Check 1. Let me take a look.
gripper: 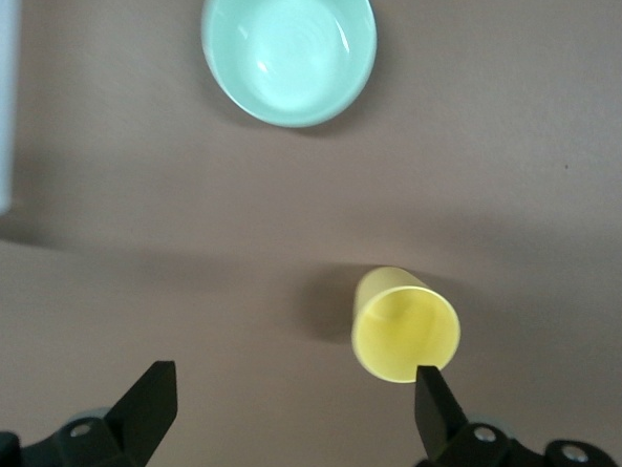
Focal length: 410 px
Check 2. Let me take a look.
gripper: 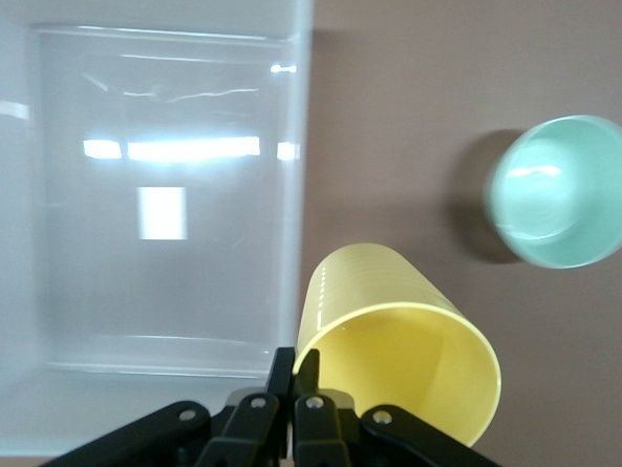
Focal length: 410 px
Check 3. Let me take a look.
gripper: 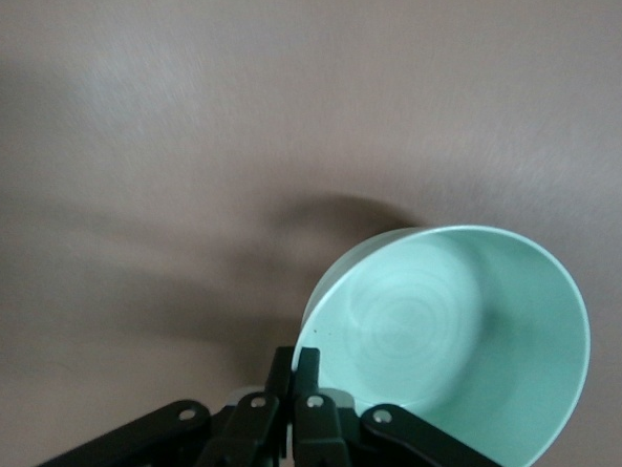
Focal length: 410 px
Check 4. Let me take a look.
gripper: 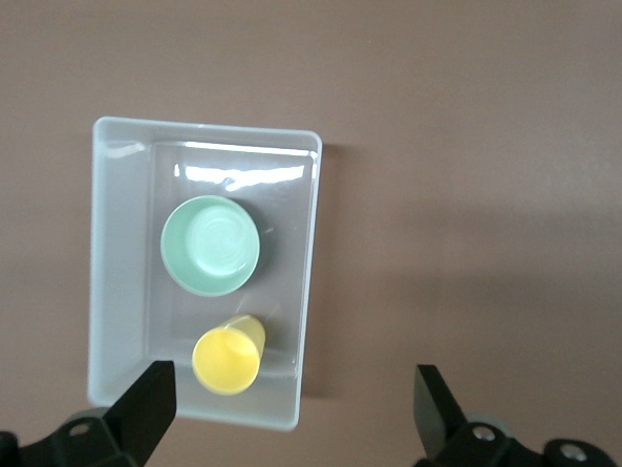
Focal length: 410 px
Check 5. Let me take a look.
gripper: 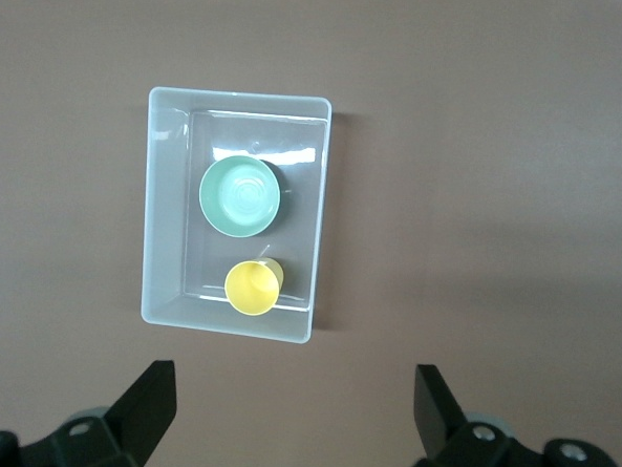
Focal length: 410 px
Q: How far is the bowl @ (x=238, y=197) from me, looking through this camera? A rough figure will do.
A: 64 centimetres
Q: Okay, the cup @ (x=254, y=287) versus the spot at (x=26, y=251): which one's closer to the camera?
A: the cup @ (x=254, y=287)
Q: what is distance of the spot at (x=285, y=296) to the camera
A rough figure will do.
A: 65 centimetres
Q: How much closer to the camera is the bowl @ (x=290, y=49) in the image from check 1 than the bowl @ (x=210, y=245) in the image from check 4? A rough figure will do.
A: 21 centimetres
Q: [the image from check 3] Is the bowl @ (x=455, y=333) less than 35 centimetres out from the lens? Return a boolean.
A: true
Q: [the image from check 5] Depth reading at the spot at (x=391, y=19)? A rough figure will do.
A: 58 centimetres
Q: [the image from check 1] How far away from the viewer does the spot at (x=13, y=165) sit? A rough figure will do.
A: 35 centimetres
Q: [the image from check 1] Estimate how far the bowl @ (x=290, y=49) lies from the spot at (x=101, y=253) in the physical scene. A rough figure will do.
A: 24 centimetres
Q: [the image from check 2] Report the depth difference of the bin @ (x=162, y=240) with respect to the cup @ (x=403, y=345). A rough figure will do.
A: 15 centimetres
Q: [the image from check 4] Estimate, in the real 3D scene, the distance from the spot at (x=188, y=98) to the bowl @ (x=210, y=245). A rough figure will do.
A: 19 centimetres
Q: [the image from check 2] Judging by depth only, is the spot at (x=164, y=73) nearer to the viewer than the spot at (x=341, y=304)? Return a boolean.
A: false
